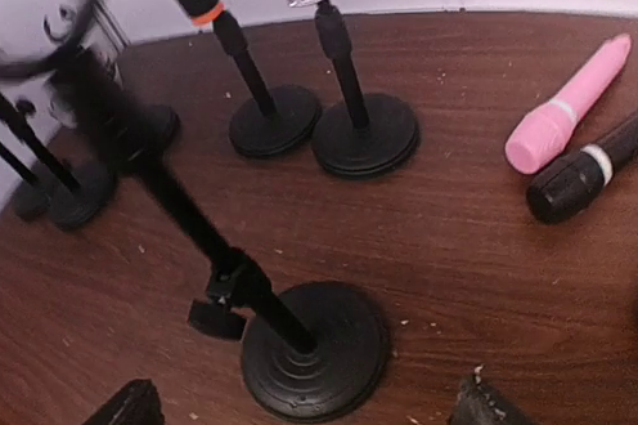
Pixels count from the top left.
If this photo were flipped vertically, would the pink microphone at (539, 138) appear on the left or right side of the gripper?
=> right
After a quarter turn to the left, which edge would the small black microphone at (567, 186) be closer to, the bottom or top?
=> top
